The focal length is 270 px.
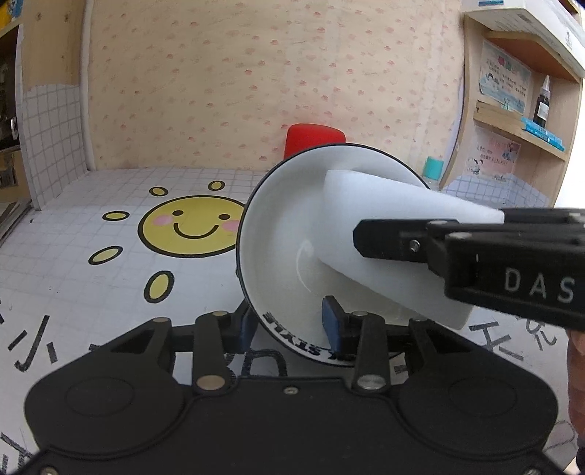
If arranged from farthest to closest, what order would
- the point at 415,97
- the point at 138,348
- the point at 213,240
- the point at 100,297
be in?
the point at 415,97 → the point at 213,240 → the point at 100,297 → the point at 138,348

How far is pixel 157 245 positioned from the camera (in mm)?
207

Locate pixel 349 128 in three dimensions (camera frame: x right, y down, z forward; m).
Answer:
(0.083, -0.156, 0.354)

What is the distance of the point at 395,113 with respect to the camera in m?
0.341

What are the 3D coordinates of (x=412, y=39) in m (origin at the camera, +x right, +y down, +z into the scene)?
(0.170, -0.280, 0.275)

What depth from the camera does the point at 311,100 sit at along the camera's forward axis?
1.077 feet

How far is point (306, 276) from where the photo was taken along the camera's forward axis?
0.134 m

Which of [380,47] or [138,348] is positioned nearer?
[138,348]

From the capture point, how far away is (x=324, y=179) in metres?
0.136

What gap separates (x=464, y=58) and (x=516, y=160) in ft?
0.730

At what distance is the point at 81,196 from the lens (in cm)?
26.4

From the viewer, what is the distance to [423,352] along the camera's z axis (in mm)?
67

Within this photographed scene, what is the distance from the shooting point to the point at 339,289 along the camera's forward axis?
5.34 inches

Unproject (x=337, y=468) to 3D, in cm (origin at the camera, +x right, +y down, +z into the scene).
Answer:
(0.8, 4.0, 3.5)

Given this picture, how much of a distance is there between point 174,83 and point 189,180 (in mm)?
137

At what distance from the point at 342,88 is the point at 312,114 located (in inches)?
2.20

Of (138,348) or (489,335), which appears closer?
(138,348)

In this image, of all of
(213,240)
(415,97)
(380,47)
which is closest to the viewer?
(213,240)

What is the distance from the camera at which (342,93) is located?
1.063 ft

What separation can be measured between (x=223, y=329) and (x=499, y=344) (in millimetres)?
194

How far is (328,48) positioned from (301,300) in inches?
12.63

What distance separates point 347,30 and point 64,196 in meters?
0.427

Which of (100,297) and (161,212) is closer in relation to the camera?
(100,297)
